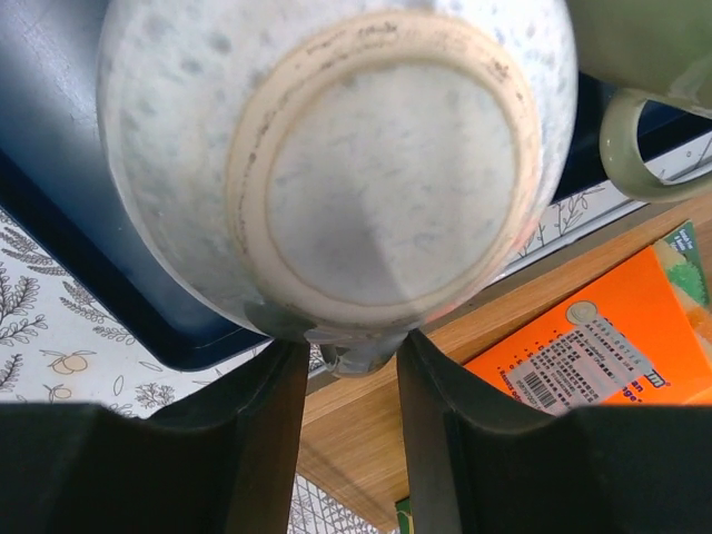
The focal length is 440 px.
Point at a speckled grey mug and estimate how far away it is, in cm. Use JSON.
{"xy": [332, 166], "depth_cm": 7.0}
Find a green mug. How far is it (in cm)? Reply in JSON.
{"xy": [649, 47], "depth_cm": 9.4}
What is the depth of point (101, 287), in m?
0.152
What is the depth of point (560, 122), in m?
0.080
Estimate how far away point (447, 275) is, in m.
0.090
